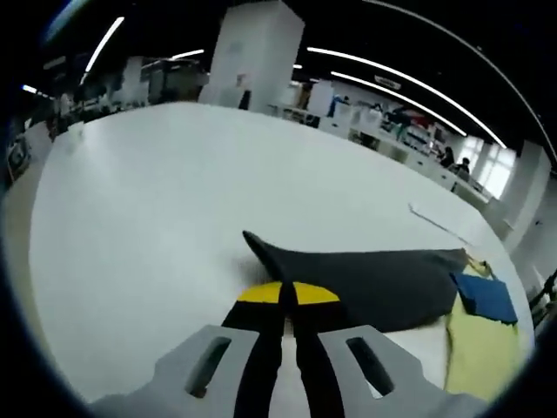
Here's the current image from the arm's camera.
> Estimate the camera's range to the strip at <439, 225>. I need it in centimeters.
34.8
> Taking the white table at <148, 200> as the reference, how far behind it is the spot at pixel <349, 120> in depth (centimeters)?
179.0
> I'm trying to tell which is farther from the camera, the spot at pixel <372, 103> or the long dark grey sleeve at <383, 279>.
spot at pixel <372, 103>
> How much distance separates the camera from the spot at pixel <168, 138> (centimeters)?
46.2
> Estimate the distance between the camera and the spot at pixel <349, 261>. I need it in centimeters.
20.4
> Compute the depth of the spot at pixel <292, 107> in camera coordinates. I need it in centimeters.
223.7
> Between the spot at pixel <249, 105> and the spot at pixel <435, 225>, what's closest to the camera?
spot at pixel <435, 225>
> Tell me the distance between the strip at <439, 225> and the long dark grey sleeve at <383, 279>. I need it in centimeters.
32.5
